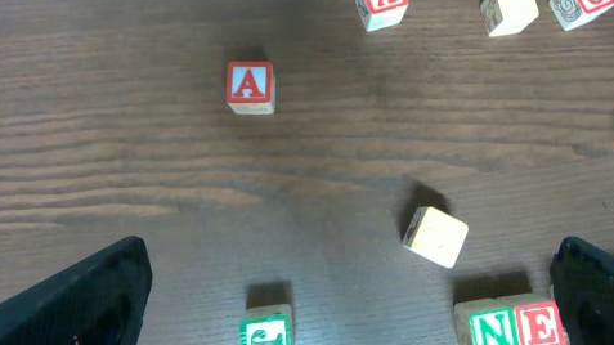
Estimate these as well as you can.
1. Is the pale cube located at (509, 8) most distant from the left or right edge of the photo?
Left
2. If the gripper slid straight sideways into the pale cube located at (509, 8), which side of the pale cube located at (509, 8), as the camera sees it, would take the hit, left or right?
Left
